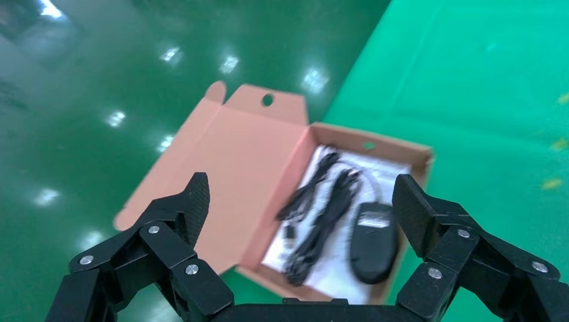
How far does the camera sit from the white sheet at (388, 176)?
0.404 m

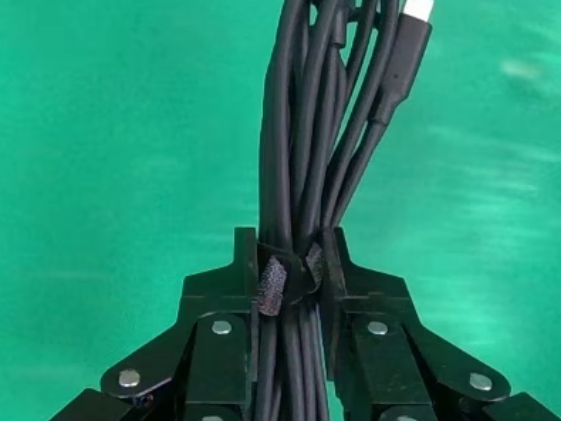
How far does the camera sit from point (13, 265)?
0.253 m

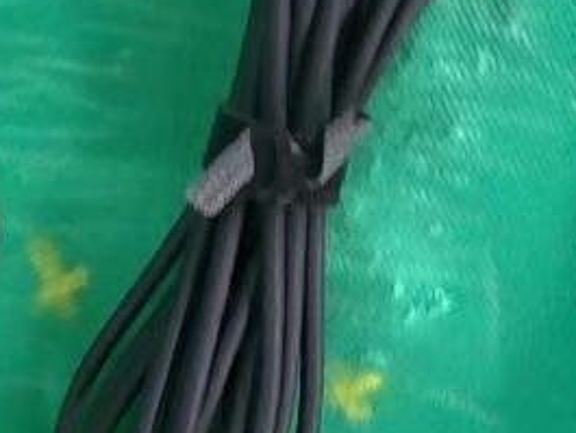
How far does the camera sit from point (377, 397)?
0.196 m

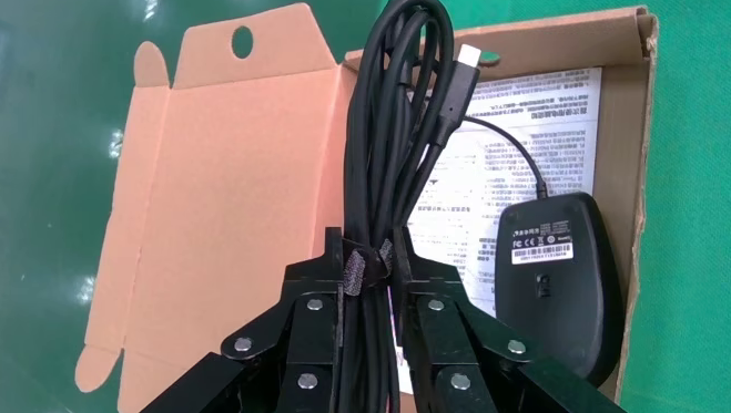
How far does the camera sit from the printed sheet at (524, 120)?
0.284 m

